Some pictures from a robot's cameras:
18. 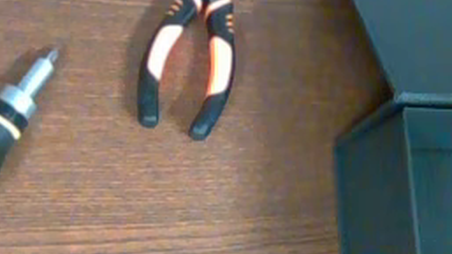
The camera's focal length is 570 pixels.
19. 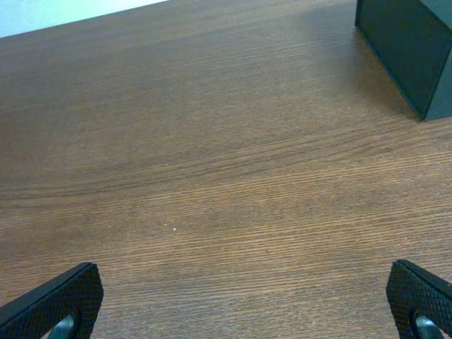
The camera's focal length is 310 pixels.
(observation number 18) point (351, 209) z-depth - 0.33 m
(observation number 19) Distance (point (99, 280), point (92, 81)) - 0.39 m
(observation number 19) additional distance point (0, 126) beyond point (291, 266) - 0.20 m
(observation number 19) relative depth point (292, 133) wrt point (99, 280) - 0.19 m
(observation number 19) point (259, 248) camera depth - 0.22 m
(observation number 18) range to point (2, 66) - 0.33 m
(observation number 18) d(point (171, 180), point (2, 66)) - 0.12 m
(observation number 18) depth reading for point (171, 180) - 0.33 m
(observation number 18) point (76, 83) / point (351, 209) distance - 0.18 m
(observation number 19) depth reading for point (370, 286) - 0.19 m
